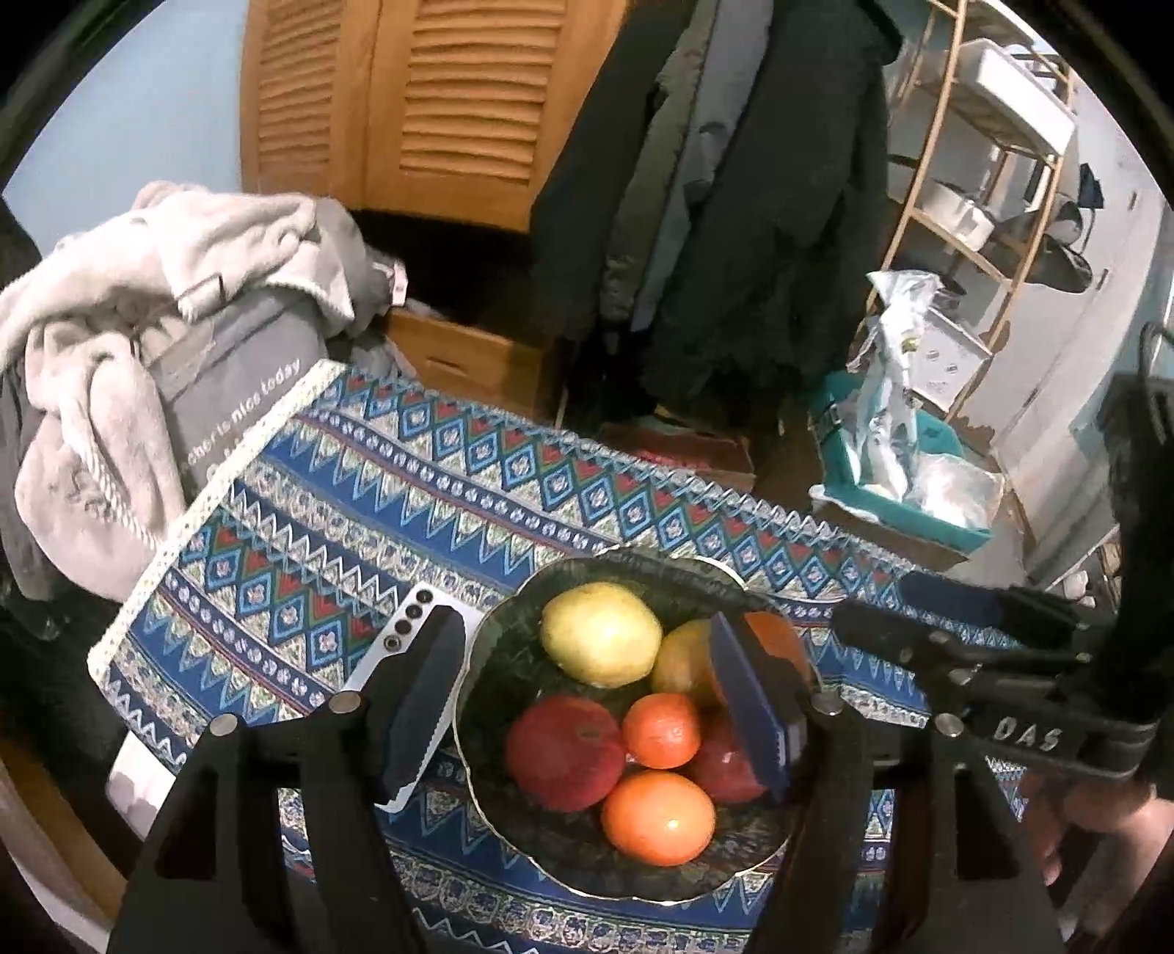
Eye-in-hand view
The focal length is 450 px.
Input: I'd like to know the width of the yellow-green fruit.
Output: 7.5 cm
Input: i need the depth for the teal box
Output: 56.6 cm
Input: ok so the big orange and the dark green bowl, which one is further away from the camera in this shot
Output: The dark green bowl
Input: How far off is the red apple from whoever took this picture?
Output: 21.3 cm
